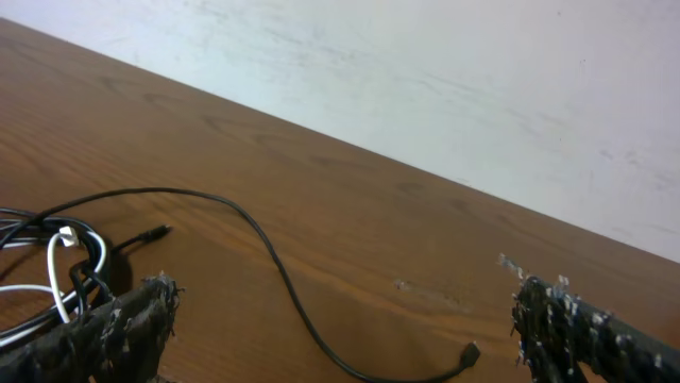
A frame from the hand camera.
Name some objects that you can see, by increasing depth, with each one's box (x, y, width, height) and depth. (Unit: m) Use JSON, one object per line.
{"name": "black cable", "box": [69, 261, 19, 57], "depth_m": 0.248}
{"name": "white cable", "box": [47, 233, 23, 90], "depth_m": 0.271}
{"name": "black cable", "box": [110, 224, 61, 30], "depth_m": 0.322}

